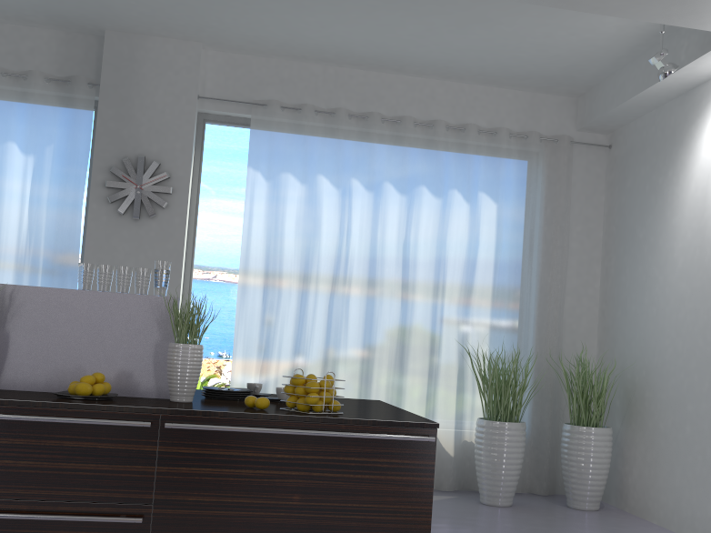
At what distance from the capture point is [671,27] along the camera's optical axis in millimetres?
5619

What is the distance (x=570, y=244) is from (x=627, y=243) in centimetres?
56

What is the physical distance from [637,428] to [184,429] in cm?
431

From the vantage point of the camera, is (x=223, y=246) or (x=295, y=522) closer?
(x=295, y=522)

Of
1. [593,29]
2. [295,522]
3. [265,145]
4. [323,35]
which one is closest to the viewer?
[295,522]

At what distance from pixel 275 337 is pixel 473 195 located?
2.06 metres

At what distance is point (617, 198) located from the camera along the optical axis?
6.93 meters

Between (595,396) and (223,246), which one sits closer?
(595,396)

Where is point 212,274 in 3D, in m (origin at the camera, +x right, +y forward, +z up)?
(-1.19, 6.71, -0.07)

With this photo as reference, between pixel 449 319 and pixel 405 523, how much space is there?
372 centimetres

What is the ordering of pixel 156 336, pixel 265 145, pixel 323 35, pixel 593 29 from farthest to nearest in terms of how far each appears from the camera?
pixel 265 145
pixel 323 35
pixel 593 29
pixel 156 336

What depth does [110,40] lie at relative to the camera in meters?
6.48

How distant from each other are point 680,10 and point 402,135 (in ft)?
8.70

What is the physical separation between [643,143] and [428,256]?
197cm

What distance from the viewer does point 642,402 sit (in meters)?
6.19

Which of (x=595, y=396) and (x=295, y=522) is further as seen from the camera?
(x=595, y=396)

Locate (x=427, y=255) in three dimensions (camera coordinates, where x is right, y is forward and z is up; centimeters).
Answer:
(61, 679, 9)

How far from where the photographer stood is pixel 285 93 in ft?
22.4

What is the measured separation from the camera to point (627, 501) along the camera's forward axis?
6262 millimetres

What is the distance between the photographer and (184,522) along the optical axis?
9.95ft

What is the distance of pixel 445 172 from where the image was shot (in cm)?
688

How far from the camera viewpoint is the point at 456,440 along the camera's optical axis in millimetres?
6666

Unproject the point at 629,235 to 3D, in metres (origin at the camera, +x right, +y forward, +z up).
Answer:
(2.27, 6.66, 0.26)
